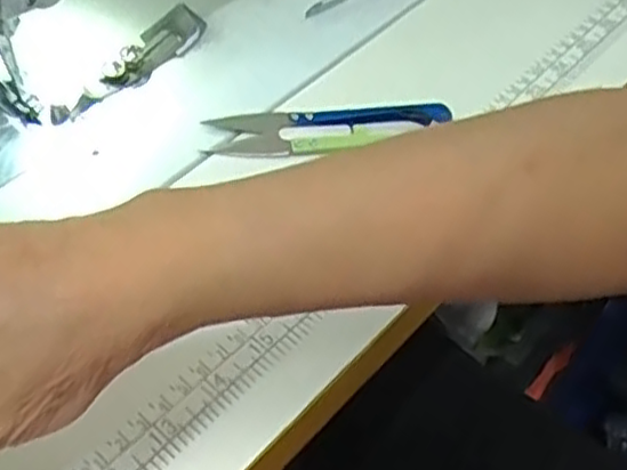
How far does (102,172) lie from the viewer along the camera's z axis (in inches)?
14.41

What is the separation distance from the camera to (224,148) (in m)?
0.378

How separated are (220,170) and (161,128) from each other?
3.7cm

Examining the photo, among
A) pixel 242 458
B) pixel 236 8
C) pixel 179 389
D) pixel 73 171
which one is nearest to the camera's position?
pixel 242 458

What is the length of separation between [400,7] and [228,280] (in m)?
0.295

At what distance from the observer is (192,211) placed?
0.208 m

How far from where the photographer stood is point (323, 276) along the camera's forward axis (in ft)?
0.680

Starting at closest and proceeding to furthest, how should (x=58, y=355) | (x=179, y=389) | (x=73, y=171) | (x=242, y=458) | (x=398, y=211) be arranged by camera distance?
1. (x=58, y=355)
2. (x=398, y=211)
3. (x=242, y=458)
4. (x=179, y=389)
5. (x=73, y=171)

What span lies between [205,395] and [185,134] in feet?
0.456

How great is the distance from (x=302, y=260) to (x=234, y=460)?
0.100 metres

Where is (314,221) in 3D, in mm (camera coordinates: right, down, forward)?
(0, -3, 205)

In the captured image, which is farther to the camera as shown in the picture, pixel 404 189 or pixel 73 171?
pixel 73 171

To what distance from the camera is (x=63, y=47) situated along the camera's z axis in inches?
16.05

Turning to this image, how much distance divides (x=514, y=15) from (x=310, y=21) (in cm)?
13.6

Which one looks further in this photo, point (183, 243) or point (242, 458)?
point (242, 458)

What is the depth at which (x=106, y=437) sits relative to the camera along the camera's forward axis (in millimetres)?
286

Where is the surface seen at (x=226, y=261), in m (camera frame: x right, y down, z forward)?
(-0.022, 0.007, 0.198)

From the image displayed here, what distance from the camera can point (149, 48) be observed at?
1.339 feet

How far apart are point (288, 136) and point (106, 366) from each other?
0.207 m

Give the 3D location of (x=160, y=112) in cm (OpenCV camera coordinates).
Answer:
(-7.6, -6.1, 38.8)

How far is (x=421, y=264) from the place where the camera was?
21.9cm

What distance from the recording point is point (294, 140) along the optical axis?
378mm

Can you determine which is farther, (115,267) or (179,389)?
(179,389)
